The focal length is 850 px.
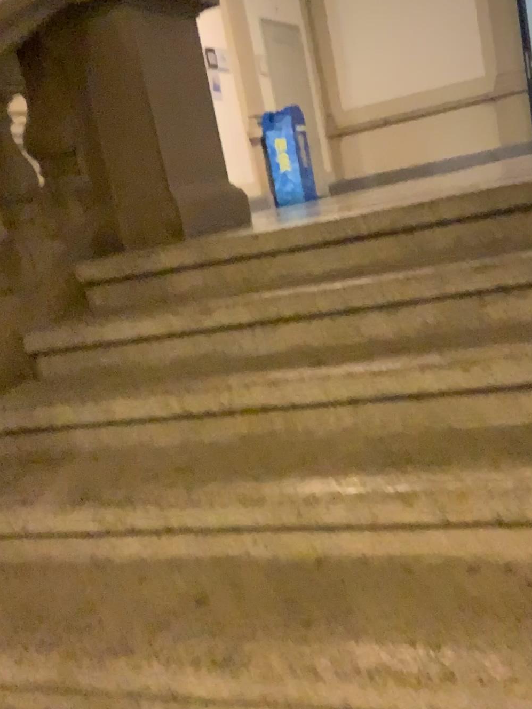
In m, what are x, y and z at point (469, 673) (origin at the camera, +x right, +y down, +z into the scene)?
(0.30, 0.47, 1.24)

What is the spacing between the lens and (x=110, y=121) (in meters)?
3.12

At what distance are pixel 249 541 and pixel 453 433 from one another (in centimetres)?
48

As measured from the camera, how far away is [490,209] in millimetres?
2331

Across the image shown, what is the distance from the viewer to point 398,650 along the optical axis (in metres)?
1.30

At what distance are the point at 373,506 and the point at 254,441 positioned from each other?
16.2 inches

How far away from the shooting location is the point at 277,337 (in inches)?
89.5

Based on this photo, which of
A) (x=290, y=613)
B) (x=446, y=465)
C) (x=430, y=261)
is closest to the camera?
(x=290, y=613)

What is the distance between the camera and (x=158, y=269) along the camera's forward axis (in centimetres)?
281

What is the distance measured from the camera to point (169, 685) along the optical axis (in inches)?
58.5

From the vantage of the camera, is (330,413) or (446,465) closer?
(446,465)

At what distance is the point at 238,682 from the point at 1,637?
1.70ft

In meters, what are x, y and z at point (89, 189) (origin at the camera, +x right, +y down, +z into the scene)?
(-0.63, -0.59, 3.12)

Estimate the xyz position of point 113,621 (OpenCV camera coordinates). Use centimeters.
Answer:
(-29, 50, 160)

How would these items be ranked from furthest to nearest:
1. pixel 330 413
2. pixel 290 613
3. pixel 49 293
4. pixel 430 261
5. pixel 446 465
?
1. pixel 49 293
2. pixel 430 261
3. pixel 330 413
4. pixel 446 465
5. pixel 290 613

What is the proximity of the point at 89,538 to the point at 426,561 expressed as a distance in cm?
79

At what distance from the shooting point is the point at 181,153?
129 inches

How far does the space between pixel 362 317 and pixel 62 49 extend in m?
1.60

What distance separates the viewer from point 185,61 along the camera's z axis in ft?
10.9

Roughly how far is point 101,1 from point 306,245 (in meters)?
1.20

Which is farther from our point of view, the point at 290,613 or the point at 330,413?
the point at 330,413

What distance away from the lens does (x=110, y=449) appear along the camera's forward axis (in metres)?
2.06
